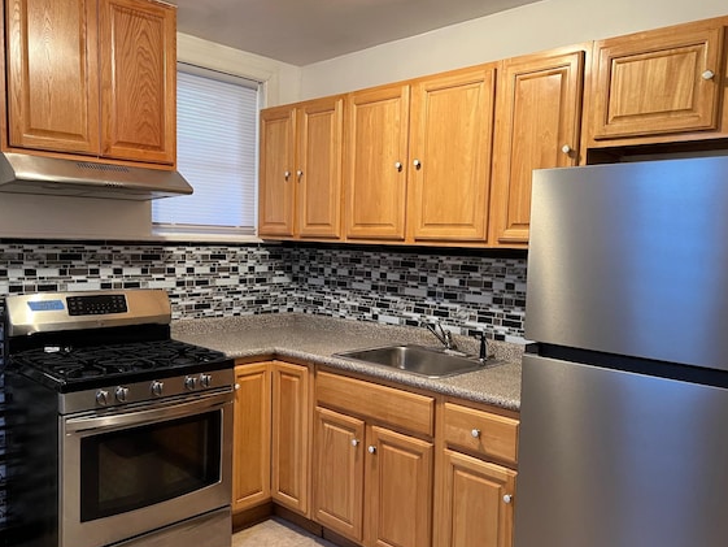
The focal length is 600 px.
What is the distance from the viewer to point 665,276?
1.53 meters

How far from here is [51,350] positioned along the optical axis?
254 cm

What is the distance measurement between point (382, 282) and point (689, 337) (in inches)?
74.8

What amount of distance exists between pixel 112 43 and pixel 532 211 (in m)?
1.86

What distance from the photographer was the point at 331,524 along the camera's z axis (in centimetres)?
270

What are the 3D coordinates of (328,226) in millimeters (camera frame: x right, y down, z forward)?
(-180, -240, 3092)

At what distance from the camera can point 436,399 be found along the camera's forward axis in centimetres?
228

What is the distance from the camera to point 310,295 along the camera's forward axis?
367cm

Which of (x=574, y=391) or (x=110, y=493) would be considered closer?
(x=574, y=391)

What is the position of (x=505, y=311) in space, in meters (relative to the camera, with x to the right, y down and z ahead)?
(0.64, 0.17, 2.71)

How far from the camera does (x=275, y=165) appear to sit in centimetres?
338

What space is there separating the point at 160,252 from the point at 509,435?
6.56 ft

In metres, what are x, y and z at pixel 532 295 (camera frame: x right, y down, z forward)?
(0.51, 0.07, 1.81)

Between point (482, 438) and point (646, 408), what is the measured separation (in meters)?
0.68

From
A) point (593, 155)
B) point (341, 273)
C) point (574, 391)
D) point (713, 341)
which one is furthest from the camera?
point (341, 273)

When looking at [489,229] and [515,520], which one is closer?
[515,520]

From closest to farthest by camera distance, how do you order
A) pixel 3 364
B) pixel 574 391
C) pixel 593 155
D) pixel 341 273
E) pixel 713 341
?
pixel 713 341, pixel 574 391, pixel 593 155, pixel 3 364, pixel 341 273

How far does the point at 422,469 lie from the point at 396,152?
4.59ft

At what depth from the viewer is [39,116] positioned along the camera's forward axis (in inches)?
92.4

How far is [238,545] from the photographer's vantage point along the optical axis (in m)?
2.75

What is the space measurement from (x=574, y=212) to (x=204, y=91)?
2341mm

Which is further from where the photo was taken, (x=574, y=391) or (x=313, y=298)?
(x=313, y=298)

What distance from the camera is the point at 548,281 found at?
69.9 inches
